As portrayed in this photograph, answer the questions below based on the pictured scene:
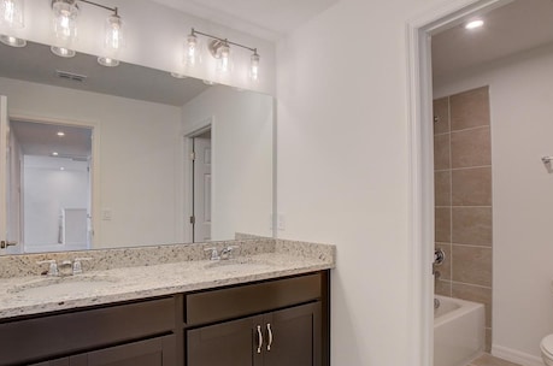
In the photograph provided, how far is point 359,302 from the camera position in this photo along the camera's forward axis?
1.75 meters

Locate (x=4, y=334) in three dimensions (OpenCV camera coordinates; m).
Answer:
(-0.90, 0.50, 1.07)

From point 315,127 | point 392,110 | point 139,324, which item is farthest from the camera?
point 315,127

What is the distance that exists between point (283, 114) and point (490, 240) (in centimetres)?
198

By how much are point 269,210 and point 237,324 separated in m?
0.94

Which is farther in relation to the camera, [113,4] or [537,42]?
[537,42]

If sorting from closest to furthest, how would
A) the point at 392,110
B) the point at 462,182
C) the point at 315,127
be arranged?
the point at 392,110 < the point at 315,127 < the point at 462,182

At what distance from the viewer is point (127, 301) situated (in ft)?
4.23

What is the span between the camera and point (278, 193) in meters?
2.35

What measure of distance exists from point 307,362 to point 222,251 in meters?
0.85

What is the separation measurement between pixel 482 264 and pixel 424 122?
1.81m

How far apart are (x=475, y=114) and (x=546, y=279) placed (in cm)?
140

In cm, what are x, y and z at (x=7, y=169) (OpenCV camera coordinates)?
(-130, -6, 163)

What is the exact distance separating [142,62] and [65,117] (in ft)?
1.68

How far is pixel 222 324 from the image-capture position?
1512 mm

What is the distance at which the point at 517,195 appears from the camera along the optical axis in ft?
8.32

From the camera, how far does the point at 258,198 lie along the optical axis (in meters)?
2.35

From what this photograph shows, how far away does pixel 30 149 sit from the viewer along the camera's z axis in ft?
5.67

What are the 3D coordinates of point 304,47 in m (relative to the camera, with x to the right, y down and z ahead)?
(0.18, -0.87, 2.21)

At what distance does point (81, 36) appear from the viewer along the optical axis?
5.77ft

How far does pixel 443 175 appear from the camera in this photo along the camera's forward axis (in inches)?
119

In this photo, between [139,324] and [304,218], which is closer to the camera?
[139,324]

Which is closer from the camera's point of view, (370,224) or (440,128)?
(370,224)
